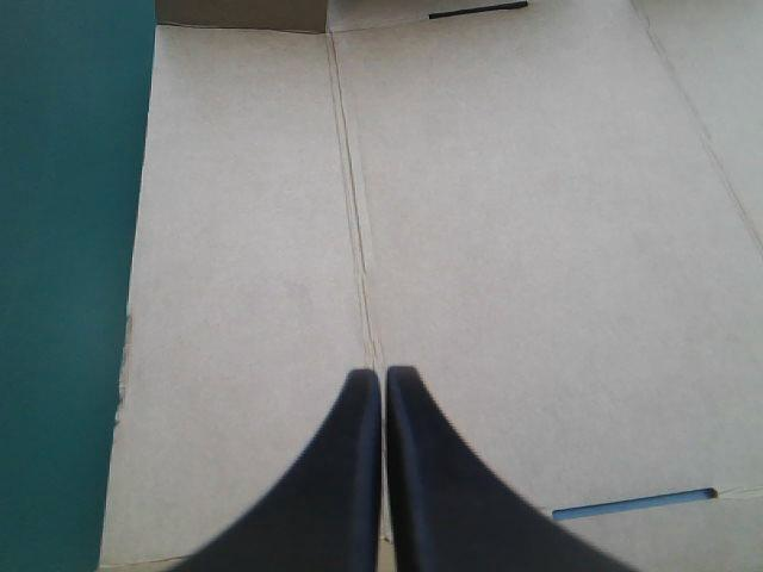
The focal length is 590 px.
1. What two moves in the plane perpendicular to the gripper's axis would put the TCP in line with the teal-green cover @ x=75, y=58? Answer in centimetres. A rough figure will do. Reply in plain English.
Go 18 cm to the left and 6 cm up.
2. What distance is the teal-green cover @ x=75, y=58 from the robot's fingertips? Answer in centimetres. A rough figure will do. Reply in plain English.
approx 33 cm
